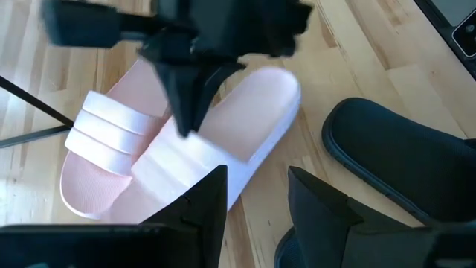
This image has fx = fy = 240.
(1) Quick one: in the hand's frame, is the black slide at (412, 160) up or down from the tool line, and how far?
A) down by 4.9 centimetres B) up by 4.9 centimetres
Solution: A
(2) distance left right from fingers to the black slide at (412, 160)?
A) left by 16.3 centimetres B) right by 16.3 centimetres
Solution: B
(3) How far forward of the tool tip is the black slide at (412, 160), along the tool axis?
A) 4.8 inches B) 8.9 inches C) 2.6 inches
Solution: A
